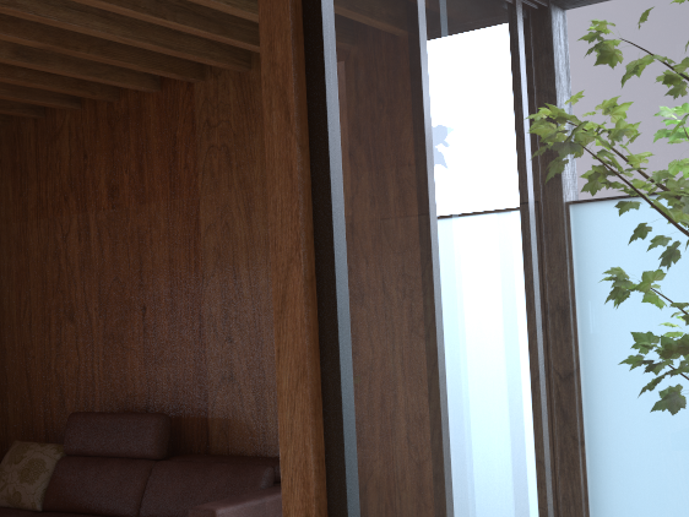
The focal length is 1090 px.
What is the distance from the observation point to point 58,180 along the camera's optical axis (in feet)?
18.4

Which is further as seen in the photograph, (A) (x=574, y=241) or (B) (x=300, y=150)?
(B) (x=300, y=150)

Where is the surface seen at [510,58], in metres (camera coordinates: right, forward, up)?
(0.37, 2.50, 0.45)

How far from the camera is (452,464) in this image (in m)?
2.55

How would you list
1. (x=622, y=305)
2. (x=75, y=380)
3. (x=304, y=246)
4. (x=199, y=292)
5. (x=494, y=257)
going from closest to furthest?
(x=622, y=305) < (x=494, y=257) < (x=304, y=246) < (x=199, y=292) < (x=75, y=380)

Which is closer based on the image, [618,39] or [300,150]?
[618,39]

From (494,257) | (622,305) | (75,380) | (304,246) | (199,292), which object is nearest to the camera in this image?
(622,305)

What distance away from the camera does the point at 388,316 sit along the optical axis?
2660 mm

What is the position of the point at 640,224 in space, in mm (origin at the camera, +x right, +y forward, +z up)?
(619, 2326, 71)

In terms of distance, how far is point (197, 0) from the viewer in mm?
3818

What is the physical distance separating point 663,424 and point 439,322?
1.83ft

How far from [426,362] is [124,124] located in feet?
10.4

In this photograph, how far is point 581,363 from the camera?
2390mm

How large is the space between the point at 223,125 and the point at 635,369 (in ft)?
9.96

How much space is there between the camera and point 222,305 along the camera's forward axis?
4980 millimetres

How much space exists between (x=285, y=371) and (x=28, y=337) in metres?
3.37

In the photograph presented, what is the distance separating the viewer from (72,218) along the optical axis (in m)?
5.54

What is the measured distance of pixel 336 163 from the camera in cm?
275

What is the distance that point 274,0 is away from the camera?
2.77m

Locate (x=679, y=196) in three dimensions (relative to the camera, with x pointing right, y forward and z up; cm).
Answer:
(69, 228, 13)

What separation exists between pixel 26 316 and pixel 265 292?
1.62 m

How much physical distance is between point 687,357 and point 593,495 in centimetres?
36

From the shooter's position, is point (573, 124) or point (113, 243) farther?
point (113, 243)
